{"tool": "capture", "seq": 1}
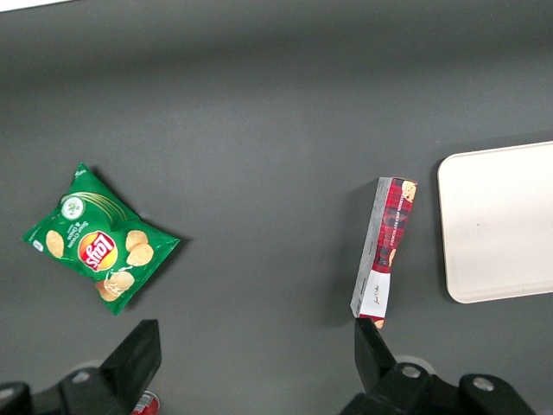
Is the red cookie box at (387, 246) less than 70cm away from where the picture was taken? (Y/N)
Y
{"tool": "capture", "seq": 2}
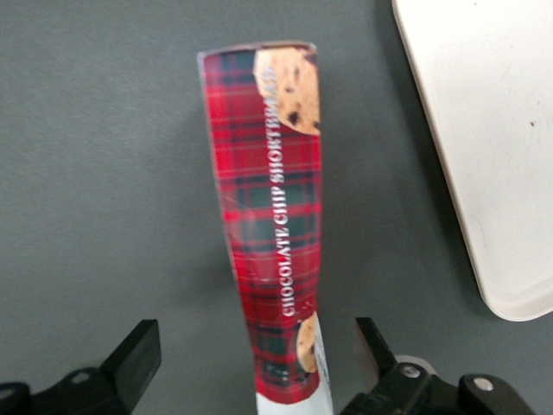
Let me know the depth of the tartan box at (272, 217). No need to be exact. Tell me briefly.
Its depth is about 11cm.
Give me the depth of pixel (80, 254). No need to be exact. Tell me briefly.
Its depth is about 20cm.
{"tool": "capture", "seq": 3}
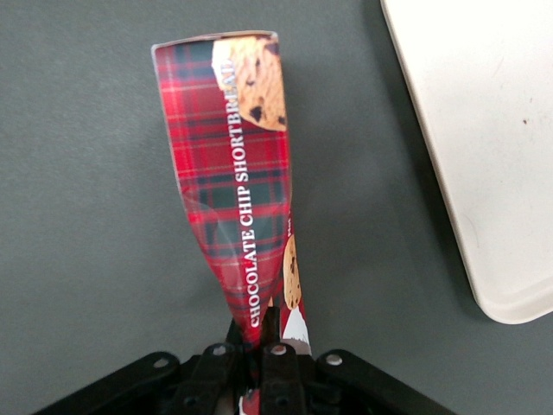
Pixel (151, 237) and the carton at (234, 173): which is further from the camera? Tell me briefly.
I think pixel (151, 237).
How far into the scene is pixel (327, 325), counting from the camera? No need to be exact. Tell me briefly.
Depth: 23cm.
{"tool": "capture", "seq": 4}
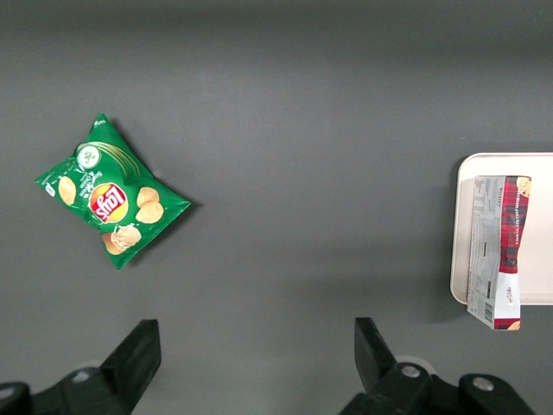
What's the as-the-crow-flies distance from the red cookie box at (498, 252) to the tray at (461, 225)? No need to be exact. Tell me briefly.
About 10cm apart.
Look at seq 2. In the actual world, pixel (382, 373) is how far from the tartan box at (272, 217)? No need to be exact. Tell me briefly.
That's roughly 6cm.
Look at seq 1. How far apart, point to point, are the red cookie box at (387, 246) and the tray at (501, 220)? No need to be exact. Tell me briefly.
Looks like 25cm.
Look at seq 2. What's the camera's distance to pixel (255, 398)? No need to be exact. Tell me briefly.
24cm or so.
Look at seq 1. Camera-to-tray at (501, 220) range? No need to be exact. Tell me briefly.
The depth is 59cm.
